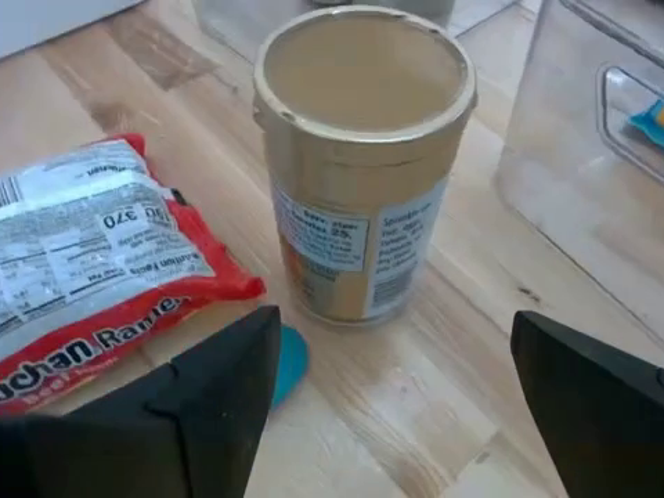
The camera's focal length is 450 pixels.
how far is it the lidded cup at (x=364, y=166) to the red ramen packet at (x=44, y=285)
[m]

0.122 metres

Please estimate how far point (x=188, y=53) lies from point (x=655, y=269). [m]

0.304 metres

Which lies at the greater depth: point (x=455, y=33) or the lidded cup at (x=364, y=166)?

point (x=455, y=33)

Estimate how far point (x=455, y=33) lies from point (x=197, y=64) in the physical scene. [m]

0.181 metres

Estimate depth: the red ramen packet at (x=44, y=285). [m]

0.159 metres

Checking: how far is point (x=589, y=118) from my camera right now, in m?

0.270 metres

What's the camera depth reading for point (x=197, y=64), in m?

0.297 metres

